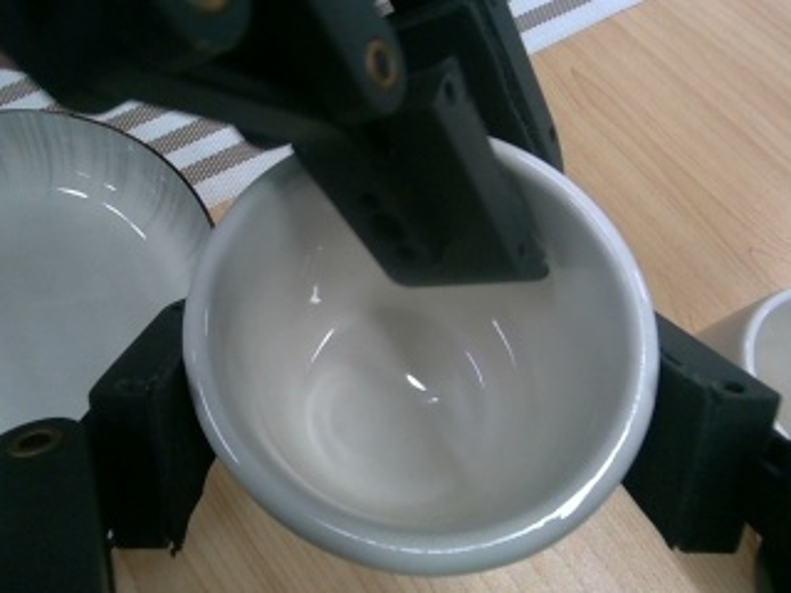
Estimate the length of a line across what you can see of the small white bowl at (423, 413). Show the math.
True span ≈ 6.0 cm
Edge pixels: (190, 379), (656, 345)
Span in pixels = √((656 − 190)² + (379 − 345)²) = 467 px
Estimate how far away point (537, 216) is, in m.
0.075
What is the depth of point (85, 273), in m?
0.215
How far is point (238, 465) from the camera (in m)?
0.064
